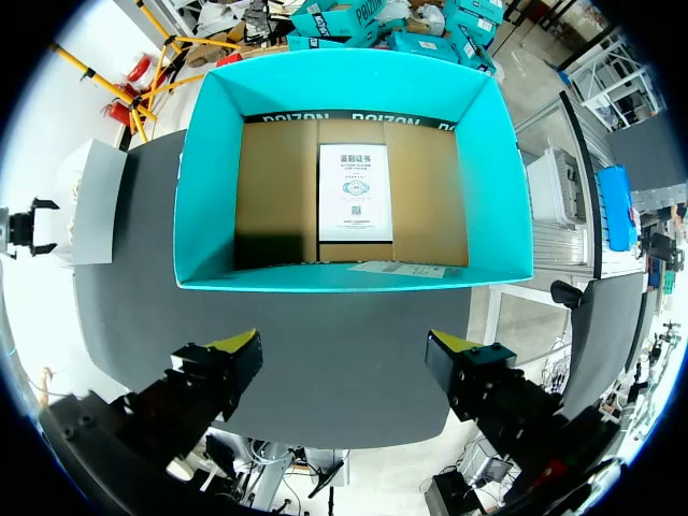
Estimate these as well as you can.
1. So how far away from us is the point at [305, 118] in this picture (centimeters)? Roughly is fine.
About 34 centimeters from the camera.
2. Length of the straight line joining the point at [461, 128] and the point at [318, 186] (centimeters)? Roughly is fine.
Around 27 centimeters.
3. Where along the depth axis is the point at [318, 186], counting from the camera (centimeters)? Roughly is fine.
Maybe 35 centimeters.
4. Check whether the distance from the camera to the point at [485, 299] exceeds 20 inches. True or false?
True.
